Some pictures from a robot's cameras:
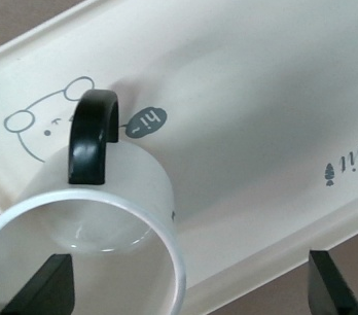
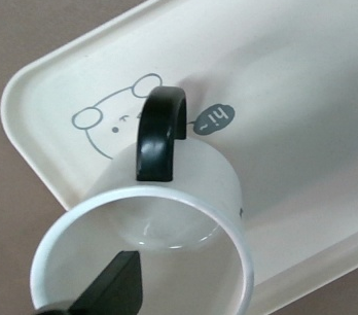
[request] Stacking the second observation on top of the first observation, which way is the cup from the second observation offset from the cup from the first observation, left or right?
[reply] Right
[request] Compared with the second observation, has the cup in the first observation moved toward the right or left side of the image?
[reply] Left
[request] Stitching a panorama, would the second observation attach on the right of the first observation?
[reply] No
